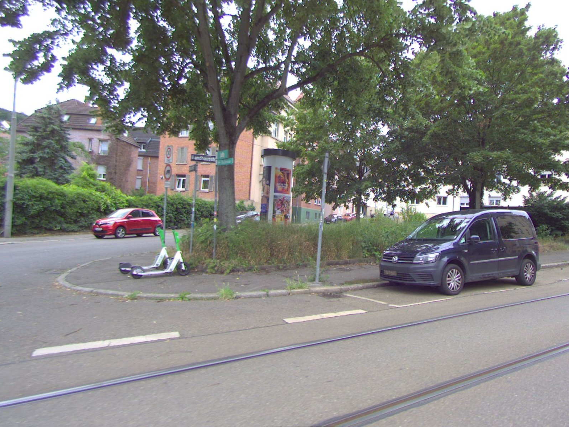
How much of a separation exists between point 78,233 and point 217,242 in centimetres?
1330

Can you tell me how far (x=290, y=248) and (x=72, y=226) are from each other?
1571 centimetres

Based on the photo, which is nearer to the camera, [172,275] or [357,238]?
[172,275]

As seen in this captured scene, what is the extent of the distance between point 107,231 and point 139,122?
781 cm

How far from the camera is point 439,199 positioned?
46.5 metres

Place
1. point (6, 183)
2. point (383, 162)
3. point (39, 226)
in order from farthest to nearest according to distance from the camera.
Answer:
point (383, 162)
point (39, 226)
point (6, 183)

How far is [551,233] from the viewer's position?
18724mm

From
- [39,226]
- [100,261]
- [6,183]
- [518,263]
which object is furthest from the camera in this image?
[39,226]

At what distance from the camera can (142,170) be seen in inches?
2270

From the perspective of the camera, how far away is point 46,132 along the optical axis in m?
35.5

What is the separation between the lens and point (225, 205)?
33.9ft

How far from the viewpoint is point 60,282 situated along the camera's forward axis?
7.72 meters

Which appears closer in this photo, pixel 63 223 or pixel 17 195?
pixel 17 195

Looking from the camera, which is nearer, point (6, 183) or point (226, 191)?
point (226, 191)

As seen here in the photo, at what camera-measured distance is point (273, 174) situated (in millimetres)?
15590

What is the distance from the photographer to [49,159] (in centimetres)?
3677

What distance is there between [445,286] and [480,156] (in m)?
10.2

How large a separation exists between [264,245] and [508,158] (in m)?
10.9

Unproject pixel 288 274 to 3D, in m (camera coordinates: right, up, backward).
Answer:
(0.12, -1.42, -8.42)

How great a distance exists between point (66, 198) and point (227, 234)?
14738mm

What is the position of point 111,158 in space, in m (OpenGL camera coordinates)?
(-21.50, 6.59, -45.44)

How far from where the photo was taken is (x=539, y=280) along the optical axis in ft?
26.7

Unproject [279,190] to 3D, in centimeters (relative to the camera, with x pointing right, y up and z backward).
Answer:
(-21, 96, -1563)
